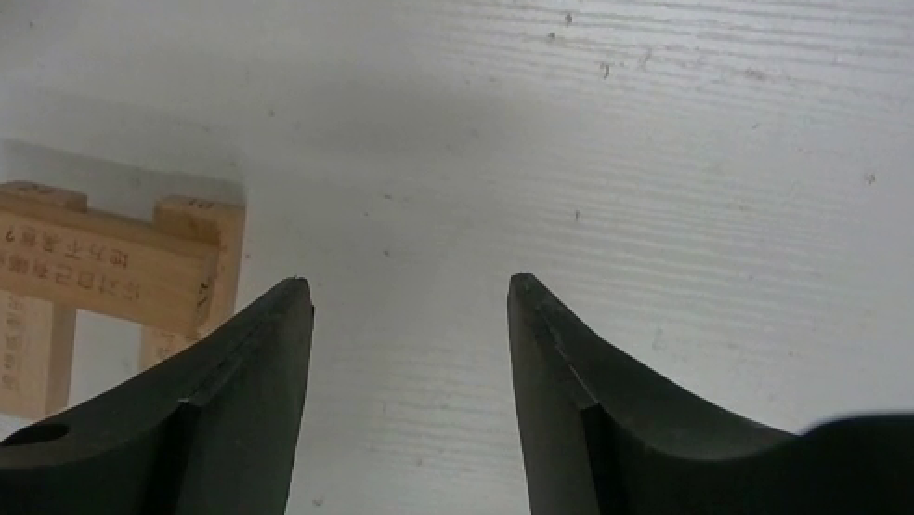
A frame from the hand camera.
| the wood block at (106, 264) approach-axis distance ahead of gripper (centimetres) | 3.9 |
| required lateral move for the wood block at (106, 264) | left |
